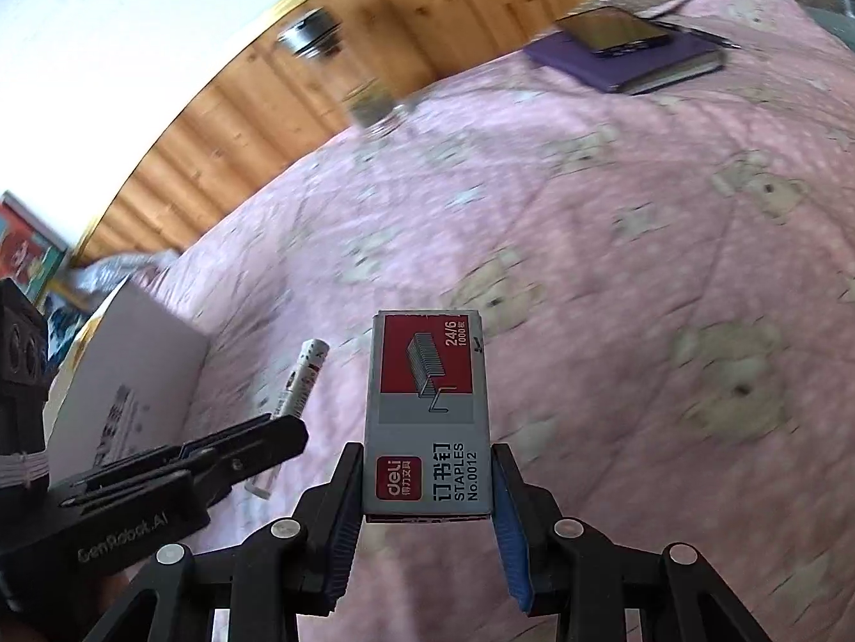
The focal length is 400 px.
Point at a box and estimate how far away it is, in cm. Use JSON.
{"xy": [427, 419], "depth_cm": 11.6}
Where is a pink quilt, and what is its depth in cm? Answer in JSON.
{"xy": [698, 271], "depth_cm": 14.6}
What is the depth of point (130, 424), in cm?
26.9
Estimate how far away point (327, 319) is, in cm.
27.2
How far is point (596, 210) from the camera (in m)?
0.197
